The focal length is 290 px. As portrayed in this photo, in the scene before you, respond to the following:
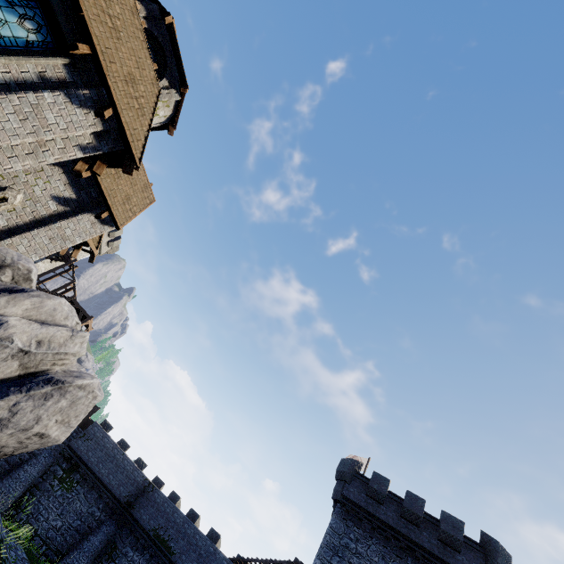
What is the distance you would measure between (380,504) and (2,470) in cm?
3096

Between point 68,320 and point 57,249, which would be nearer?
point 68,320

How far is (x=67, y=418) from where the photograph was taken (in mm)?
7044

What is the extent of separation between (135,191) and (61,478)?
28034 mm

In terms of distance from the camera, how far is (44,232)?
32.7ft

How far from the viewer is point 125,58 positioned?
28.5 ft

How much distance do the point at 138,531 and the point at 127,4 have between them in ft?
116

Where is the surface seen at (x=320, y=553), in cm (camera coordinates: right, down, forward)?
(269, 1915, 2019)

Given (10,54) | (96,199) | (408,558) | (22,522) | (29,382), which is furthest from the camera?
(22,522)

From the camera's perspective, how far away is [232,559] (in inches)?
923

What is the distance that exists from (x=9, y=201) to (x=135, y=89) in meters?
5.43

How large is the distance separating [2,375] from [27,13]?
325 inches

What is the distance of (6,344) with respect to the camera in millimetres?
5412

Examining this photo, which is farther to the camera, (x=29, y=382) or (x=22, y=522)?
(x=22, y=522)

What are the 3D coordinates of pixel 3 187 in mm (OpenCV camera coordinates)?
(-8835, -3002, 8992)

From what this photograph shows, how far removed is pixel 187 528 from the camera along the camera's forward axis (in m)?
24.6

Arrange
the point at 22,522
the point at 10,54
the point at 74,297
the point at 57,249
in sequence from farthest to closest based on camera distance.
the point at 74,297 → the point at 22,522 → the point at 57,249 → the point at 10,54

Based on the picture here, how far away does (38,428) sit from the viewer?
640 cm

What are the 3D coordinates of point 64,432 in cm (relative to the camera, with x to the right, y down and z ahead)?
(-562, 388, 736)

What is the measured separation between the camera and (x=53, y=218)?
33.7 feet

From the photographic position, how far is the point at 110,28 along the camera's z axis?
8091mm

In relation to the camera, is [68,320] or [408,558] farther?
[408,558]

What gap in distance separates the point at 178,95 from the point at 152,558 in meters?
33.8
